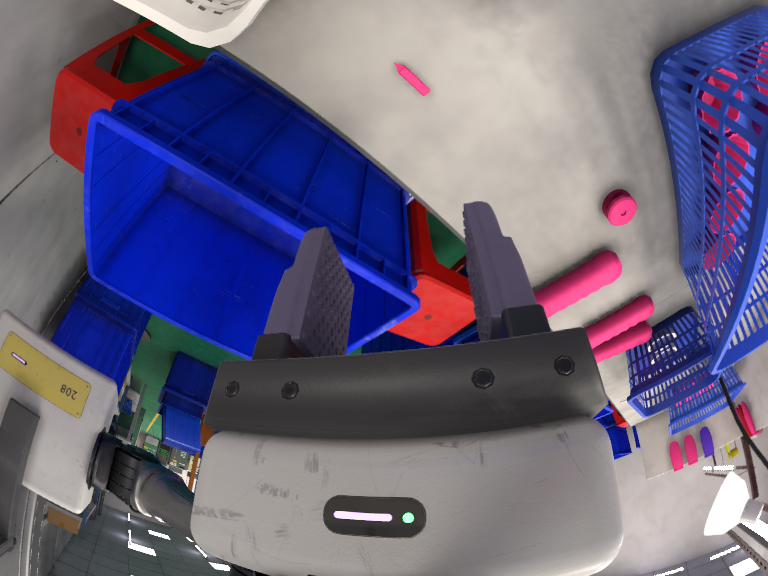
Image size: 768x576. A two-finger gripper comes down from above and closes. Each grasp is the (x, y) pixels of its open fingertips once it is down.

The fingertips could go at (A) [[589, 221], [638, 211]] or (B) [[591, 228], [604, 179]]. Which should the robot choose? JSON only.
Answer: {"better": "A", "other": "slips"}

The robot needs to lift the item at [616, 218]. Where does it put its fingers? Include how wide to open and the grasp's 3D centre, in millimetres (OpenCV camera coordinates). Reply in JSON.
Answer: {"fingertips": [[597, 221], [635, 187]], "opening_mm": 61, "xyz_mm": [256, -92, 272]}

